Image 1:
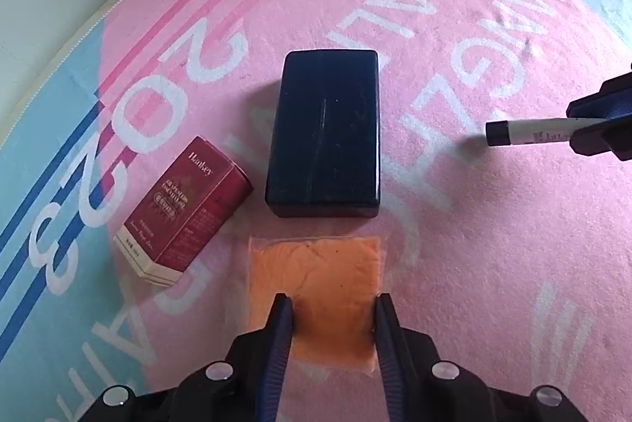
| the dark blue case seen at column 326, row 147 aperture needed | 2.0 in |
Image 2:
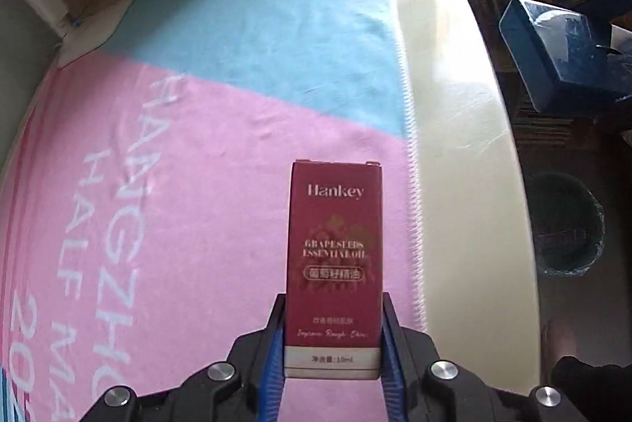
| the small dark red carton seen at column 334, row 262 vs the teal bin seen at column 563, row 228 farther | the teal bin |
